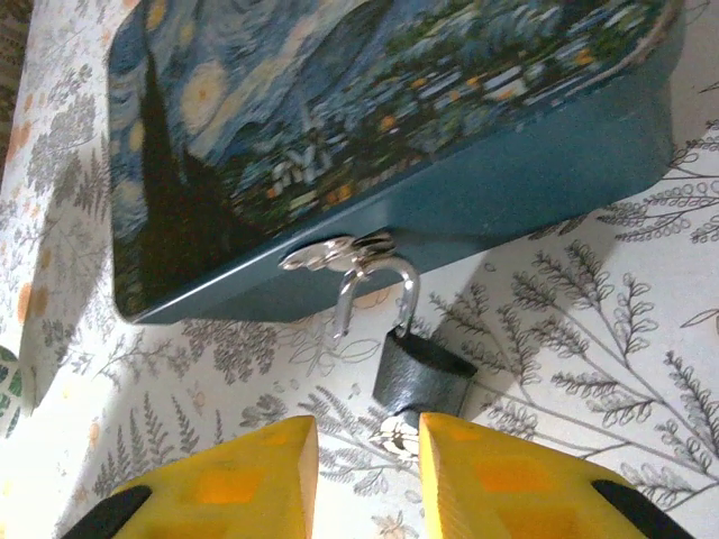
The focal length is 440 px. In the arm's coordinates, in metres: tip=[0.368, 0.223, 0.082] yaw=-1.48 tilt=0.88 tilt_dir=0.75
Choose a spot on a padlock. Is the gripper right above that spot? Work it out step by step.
Padlock: at (420, 378)
Where the gripper would land: (487, 409)
Offset right in the image ~ -0.014 m
Offset up in the image ~ 0.010 m
Image right, in the arm's axes = (cos(yaw), sin(yaw)) = (cos(-1.48), sin(-1.48)) = (0.091, -0.996)
Image up, in the arm's axes = (-sin(yaw), cos(yaw)) = (0.996, 0.091)
Move = offset right * image right + offset up * image up = -0.014 * (0.091, -0.996) + 0.010 * (0.996, 0.091) = (0.009, 0.015) m
Goal = tip + move = (0.368, 0.223) + (0.009, 0.015) = (0.377, 0.238) m
Distance to move = sqrt(0.009**2 + 0.015**2) = 0.017 m
Lined up (within 0.02 m)? 0.017 < 0.02, so yes
